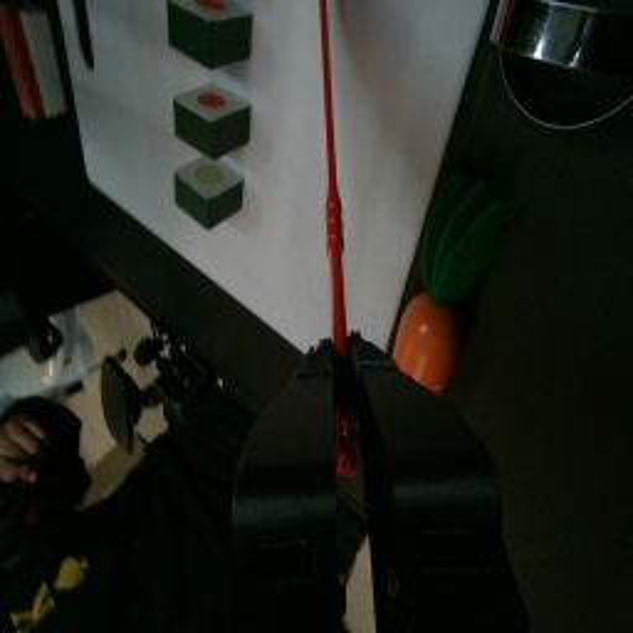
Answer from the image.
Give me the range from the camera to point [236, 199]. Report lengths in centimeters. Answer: 30.5
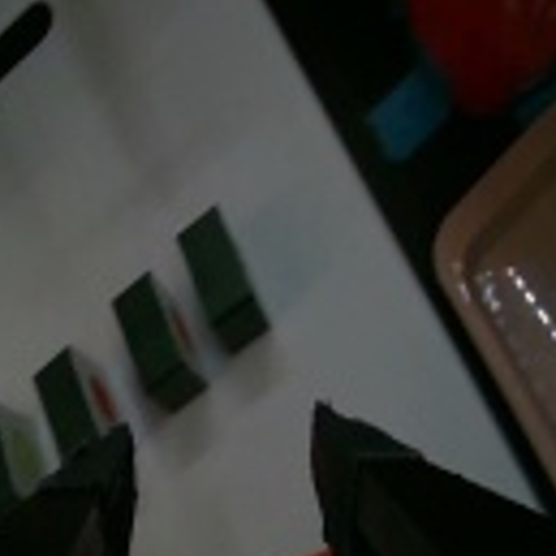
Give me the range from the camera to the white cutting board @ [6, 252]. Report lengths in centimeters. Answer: 35.6
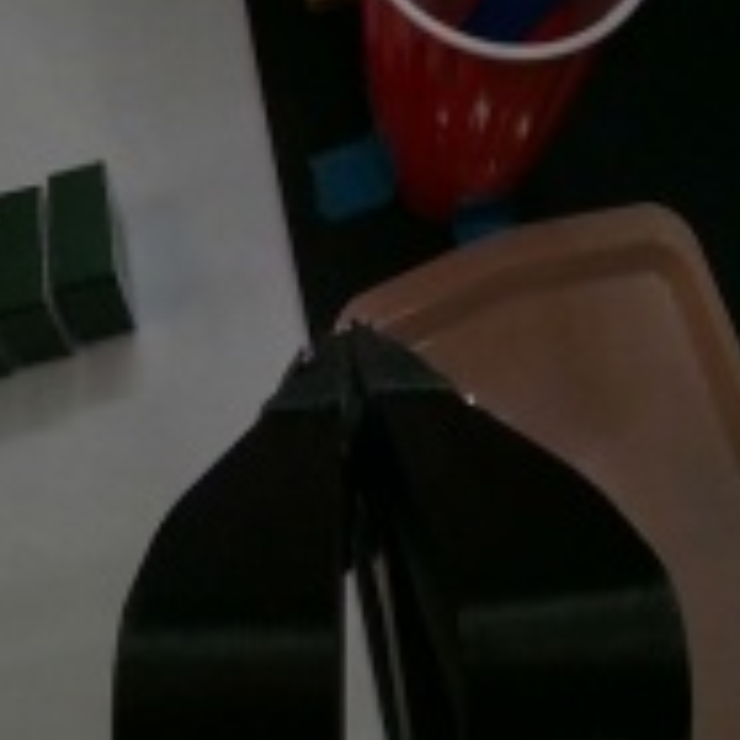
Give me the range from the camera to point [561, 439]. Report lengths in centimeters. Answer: 31.8
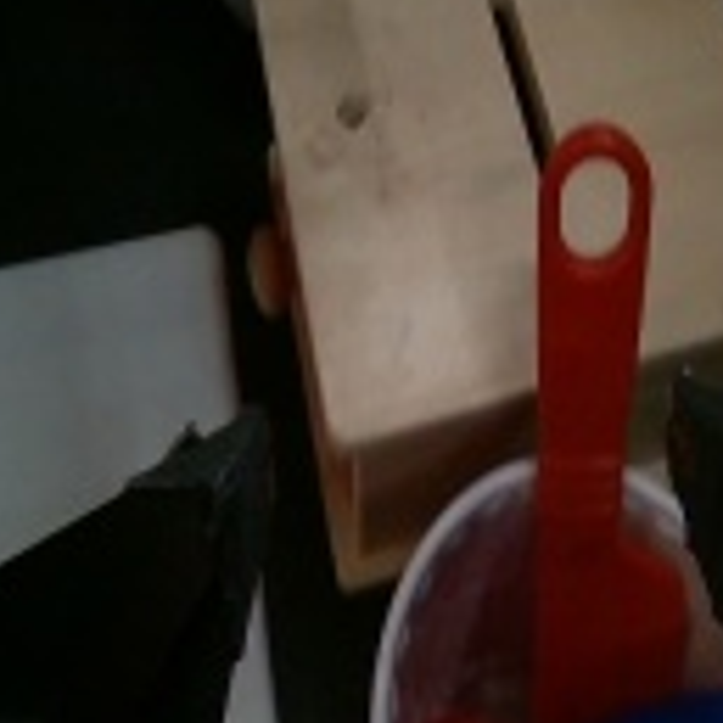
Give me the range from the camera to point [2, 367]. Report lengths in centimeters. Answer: 35.5
